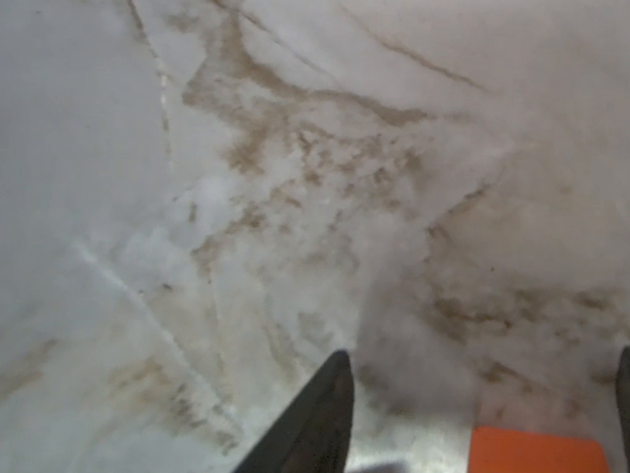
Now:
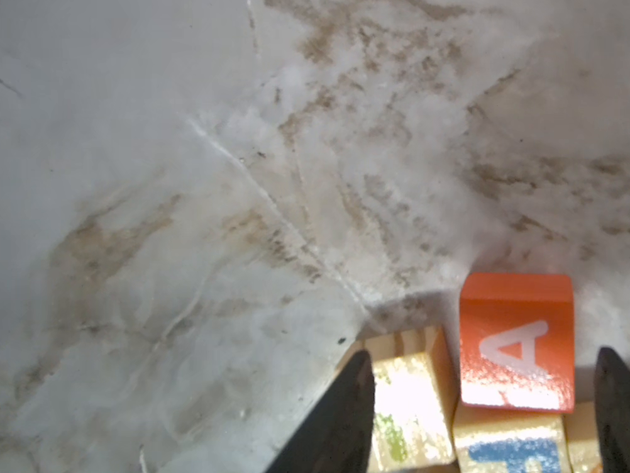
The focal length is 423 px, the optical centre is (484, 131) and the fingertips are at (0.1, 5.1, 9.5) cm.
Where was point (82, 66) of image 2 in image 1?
out of view
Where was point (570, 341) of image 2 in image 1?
out of view
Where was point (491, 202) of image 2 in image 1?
[457, 345]
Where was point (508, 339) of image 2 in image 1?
out of view
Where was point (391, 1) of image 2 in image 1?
[338, 102]
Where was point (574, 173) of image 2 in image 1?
[557, 308]
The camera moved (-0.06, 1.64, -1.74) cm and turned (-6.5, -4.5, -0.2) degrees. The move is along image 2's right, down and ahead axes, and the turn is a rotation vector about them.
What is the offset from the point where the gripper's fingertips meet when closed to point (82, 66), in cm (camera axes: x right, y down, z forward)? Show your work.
Match in image 1: out of view, so can't triangulate
Depth by eye ≈ 13.6 cm
Right of the camera ≈ -13.0 cm
Down from the camera ≈ -1.9 cm
Offset = (right, down, depth) - fingertips = (-13.0, -1.9, 13.6) - (0.1, 5.1, 9.5) = (-13.1, -7.0, 4.1) cm
Between the fingers? no
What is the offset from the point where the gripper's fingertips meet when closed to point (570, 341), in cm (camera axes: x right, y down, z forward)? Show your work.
Match in image 1: out of view, so can't triangulate
Depth by eye ≈ 10.7 cm
Right of the camera ≈ 2.2 cm
Down from the camera ≈ 5.0 cm
Offset = (right, down, depth) - fingertips = (2.2, 5.0, 10.7) - (0.1, 5.1, 9.5) = (2.1, -0.1, 1.2) cm
Between the fingers? maybe
